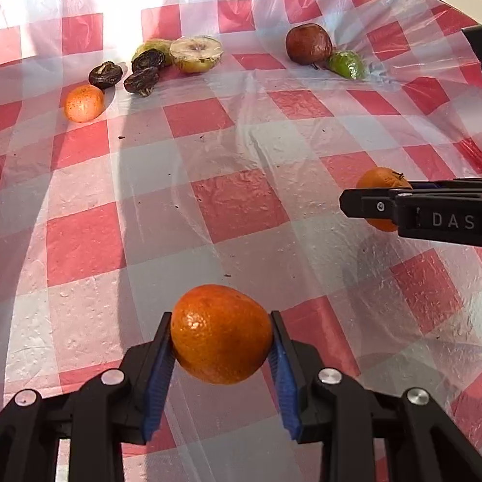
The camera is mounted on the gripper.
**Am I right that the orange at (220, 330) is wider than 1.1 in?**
yes

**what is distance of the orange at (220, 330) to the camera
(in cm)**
10.0 cm

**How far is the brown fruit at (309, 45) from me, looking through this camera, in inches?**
12.0 in

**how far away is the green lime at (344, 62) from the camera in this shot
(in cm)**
32.2 cm

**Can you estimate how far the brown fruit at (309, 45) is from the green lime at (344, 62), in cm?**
5.6 cm

